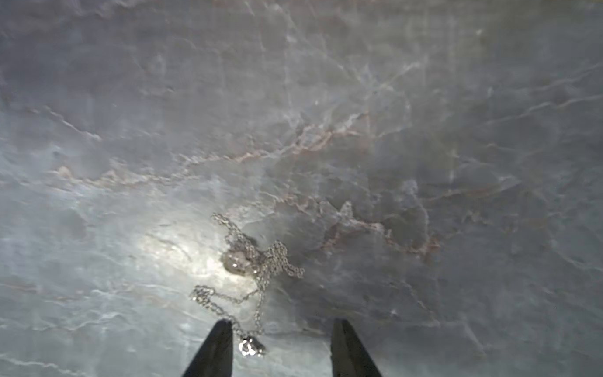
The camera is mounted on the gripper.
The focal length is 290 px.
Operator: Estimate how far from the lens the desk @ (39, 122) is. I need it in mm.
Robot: 125 millimetres.
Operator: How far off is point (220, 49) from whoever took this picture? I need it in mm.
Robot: 116 millimetres.
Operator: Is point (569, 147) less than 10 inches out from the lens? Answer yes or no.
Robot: Yes.
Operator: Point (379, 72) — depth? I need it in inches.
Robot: 4.4 inches.
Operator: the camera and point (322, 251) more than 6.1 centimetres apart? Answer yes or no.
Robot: Yes.
